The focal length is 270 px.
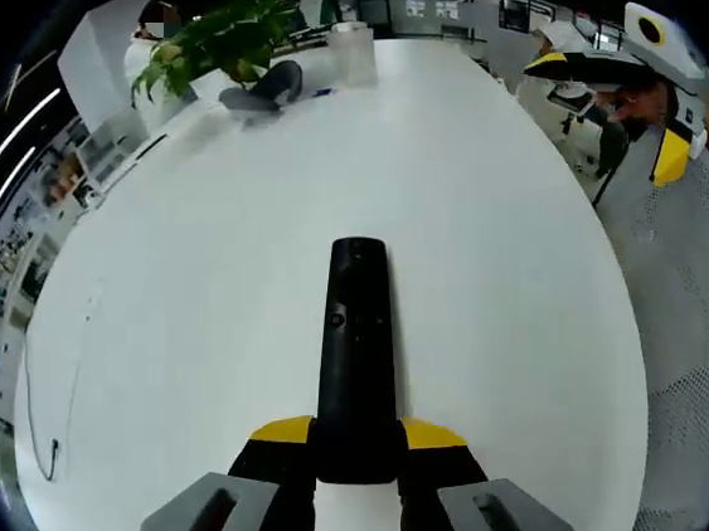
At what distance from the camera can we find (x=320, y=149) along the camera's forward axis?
0.990 ft

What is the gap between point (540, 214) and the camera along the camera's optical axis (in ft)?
0.646

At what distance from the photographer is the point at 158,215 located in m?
0.302

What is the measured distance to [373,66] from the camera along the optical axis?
1.383 feet

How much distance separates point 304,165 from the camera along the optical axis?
0.939ft

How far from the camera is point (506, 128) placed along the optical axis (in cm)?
29.0

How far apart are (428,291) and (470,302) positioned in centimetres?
2.9

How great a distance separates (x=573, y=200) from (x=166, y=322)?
1.359 feet

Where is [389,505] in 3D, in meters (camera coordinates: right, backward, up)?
(0.019, -0.100, -0.130)

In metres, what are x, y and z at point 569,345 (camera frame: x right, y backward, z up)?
(0.146, -0.130, -0.051)

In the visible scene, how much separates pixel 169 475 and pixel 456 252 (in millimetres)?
283

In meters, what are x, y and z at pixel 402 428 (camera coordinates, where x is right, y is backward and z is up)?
(0.021, -0.098, -0.070)

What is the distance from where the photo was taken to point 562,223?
188mm

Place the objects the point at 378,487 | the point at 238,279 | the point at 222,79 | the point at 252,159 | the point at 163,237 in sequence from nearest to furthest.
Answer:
the point at 378,487
the point at 238,279
the point at 163,237
the point at 252,159
the point at 222,79

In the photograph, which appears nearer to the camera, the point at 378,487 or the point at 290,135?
the point at 378,487

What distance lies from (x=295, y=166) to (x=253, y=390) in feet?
0.782

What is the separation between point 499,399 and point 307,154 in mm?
309

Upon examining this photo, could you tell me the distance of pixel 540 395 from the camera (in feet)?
0.389

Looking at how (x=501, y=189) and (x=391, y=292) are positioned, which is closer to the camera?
(x=391, y=292)

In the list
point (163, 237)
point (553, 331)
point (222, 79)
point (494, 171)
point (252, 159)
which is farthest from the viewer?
point (222, 79)

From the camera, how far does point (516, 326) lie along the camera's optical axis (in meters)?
0.147

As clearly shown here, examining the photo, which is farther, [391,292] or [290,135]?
[290,135]

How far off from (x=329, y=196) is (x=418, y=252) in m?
0.104
